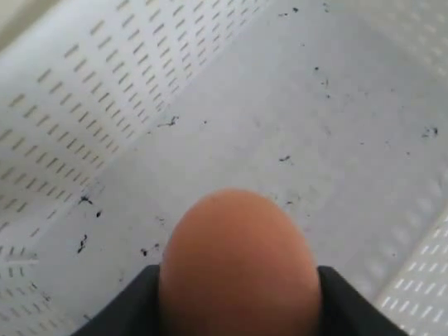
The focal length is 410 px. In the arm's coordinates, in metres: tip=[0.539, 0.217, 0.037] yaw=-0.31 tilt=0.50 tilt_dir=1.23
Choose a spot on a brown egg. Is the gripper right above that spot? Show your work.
Brown egg: at (238, 290)
Spot straight below the gripper: (241, 297)
Offset right in the image ~ -0.002 m
Offset up in the image ~ 0.005 m
Image right, in the arm's axes = (cos(yaw), sin(yaw)) = (cos(-0.31), sin(-0.31)) = (0.952, -0.305)
Image up, in the arm's axes = (-sin(yaw), cos(yaw)) = (0.305, 0.952)
Move = offset right * image right + offset up * image up = -0.002 * (0.952, -0.305) + 0.005 * (0.305, 0.952) = (0.000, 0.005) m
Goal = tip + move = (0.539, 0.217) + (0.000, 0.005) = (0.539, 0.222) m
Length of the move = sqrt(0.000**2 + 0.005**2) = 0.005 m
Lined up (within 0.02 m)? 0.005 < 0.02, so yes
